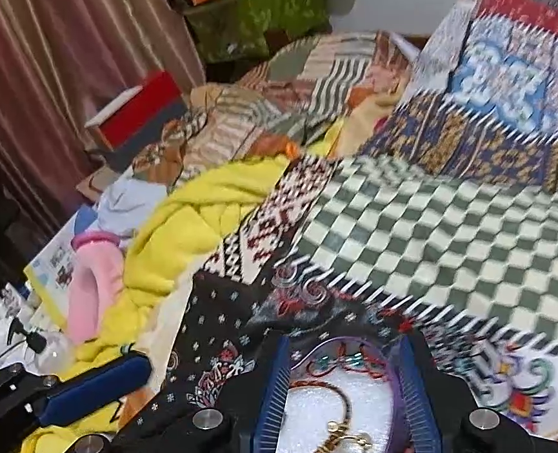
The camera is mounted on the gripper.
Depth to the spot at pixel (x=437, y=452), please.
The camera is 6.6 centimetres from the spot at pixel (x=437, y=452).
Which lies at the greater depth: the spot at pixel (x=37, y=261) or the spot at pixel (x=360, y=336)?
The spot at pixel (x=37, y=261) is the more distant one.
What's the depth to the spot at pixel (x=550, y=319)?
Roughly 18.4 centimetres from the viewpoint.
Looking at this photo, what's the depth of the spot at pixel (x=472, y=326)?
Looks like 20.9 centimetres.
Does the camera see the spot at pixel (x=557, y=180) at a greater distance than the spot at pixel (x=298, y=22)? Return a boolean.
false
